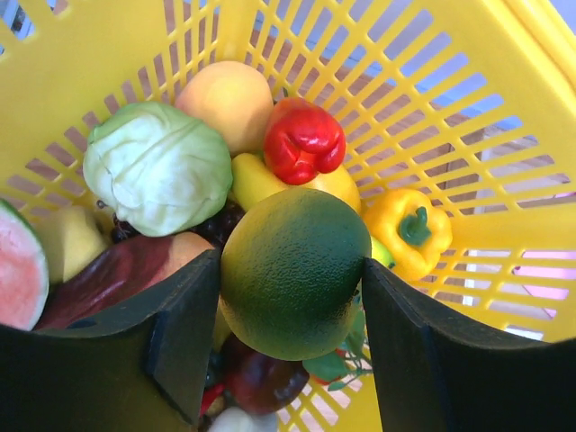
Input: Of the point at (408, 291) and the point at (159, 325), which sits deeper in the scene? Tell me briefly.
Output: Farther: the point at (408, 291)
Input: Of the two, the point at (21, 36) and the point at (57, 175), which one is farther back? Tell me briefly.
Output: The point at (57, 175).
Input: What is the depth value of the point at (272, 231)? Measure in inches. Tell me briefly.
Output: 5.2 in, roughly.
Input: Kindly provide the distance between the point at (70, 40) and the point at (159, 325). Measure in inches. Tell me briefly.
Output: 6.6 in
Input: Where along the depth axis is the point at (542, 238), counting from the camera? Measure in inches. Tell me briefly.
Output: Close to 9.3 in.
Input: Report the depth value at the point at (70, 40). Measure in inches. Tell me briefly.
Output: Roughly 6.8 in from the viewpoint.
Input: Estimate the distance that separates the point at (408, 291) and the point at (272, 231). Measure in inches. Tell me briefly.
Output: It's about 2.1 in.
